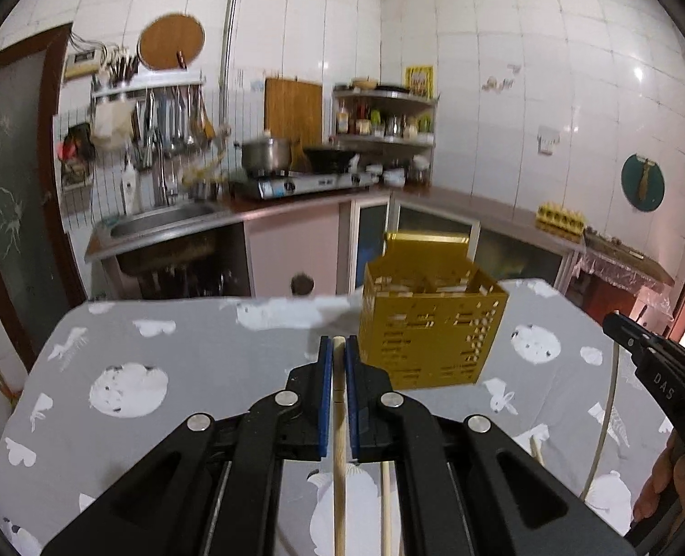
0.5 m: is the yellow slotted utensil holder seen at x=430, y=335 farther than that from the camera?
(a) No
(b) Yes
(a)
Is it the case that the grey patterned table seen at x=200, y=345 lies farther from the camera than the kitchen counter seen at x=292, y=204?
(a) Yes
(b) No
(b)
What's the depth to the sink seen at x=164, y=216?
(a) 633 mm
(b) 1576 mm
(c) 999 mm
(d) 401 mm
(c)
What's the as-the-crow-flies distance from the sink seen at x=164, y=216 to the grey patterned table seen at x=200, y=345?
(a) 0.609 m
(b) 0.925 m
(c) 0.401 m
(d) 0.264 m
(b)
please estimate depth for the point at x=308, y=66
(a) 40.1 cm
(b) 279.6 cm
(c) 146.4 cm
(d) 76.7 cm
(c)
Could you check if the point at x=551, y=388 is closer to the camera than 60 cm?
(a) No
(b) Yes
(b)
